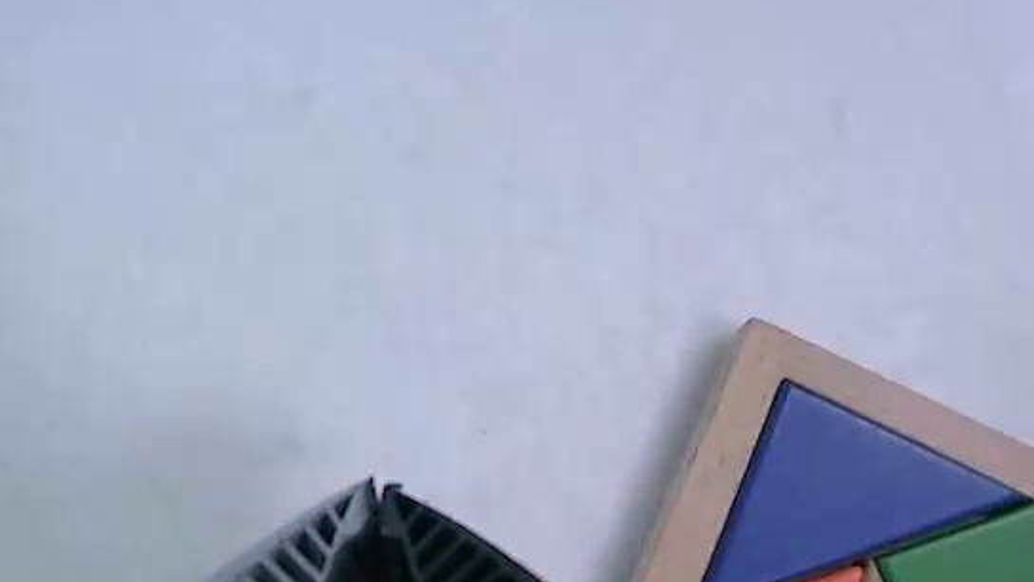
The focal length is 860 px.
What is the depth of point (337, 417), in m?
0.165
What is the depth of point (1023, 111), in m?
0.190
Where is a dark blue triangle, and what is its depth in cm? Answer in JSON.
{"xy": [837, 487], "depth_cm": 15.5}
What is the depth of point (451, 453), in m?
0.164
